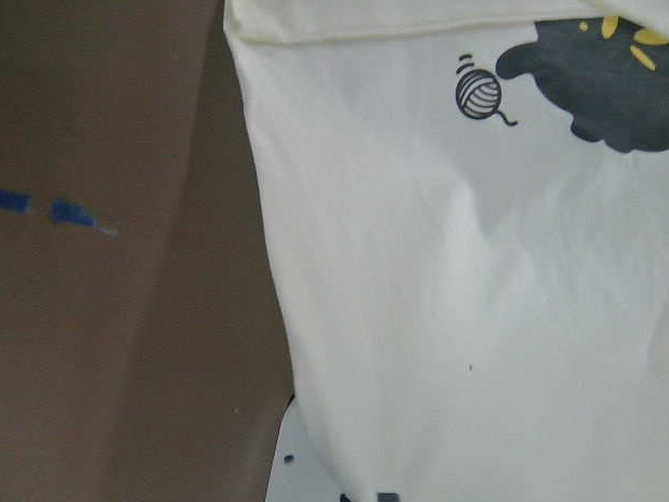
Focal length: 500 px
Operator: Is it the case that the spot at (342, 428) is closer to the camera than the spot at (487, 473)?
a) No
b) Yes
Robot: b
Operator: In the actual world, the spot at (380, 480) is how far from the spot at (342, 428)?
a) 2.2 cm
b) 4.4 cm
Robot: a
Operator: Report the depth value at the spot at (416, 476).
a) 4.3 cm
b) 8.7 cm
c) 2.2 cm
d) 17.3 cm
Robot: d
